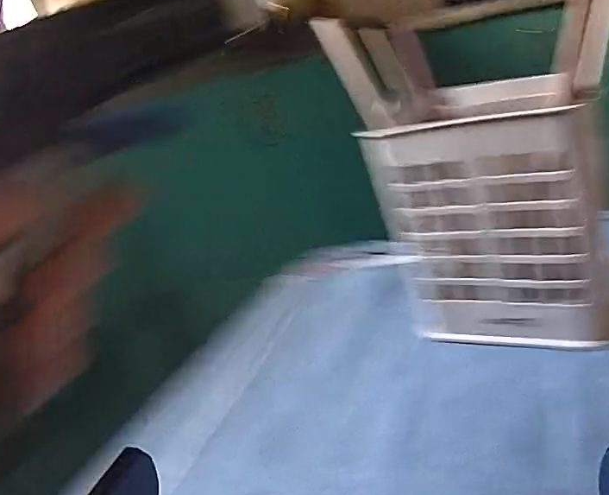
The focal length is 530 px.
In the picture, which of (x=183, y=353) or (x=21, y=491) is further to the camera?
(x=183, y=353)

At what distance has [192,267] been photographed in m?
0.861

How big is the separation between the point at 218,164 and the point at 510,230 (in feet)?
2.270

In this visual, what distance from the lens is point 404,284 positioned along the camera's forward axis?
473mm

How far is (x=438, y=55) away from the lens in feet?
4.901

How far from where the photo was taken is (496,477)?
0.234 meters

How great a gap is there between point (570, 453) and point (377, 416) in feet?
0.408

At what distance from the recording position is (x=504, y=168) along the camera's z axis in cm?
28.7

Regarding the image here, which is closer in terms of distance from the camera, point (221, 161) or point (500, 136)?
point (500, 136)

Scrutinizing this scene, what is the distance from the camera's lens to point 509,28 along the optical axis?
1341mm

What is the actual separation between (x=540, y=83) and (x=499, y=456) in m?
0.238

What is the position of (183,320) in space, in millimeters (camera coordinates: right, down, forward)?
(-196, 112, 834)

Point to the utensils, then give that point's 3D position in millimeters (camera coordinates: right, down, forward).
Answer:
[589,15], at (169, -149, 273)

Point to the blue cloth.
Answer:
(391, 447)

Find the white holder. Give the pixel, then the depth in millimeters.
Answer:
(499, 231), 307 millimeters

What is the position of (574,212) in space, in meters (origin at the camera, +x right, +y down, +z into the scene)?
(0.150, -0.022, 0.271)

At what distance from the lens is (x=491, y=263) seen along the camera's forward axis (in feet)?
1.051

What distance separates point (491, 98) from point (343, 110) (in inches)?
36.70

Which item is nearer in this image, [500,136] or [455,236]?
[500,136]

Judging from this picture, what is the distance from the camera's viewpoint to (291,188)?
3.528 ft
